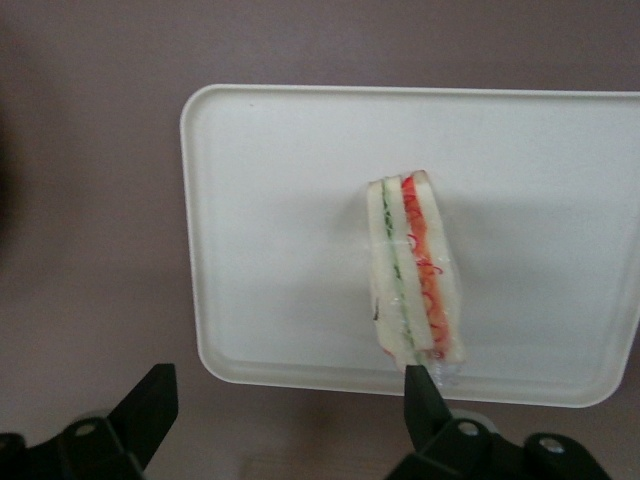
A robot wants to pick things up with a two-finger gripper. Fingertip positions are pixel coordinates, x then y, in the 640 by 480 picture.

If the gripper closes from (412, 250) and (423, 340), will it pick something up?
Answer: No

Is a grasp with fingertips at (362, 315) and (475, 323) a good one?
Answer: Yes

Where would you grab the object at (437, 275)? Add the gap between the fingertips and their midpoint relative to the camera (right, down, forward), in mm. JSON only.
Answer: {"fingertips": [[368, 301], [469, 292]], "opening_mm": 67, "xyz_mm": [64, 35, 261]}

